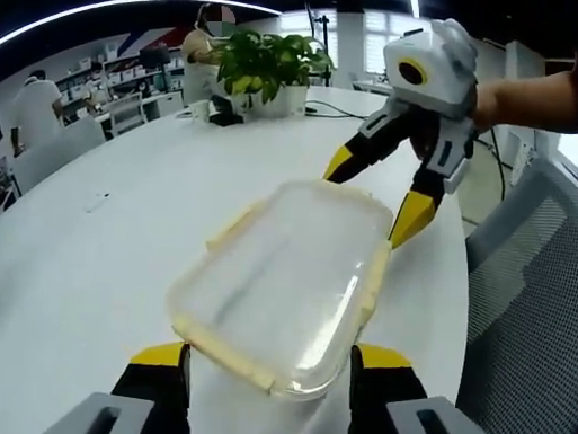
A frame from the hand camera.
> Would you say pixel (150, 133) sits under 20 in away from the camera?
No
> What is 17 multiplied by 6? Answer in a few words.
It is 102.
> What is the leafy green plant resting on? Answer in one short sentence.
The potted plant is resting on the white table.
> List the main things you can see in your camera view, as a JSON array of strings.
["plastic container", "table", "potted plant", "handheld gripper", "mesh chair", "people", "shelves"]
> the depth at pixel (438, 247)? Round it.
Approximately 10 in
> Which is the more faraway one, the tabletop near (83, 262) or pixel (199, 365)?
The tabletop near (83, 262)
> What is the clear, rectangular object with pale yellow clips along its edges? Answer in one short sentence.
It is a plastic food container or its lid.
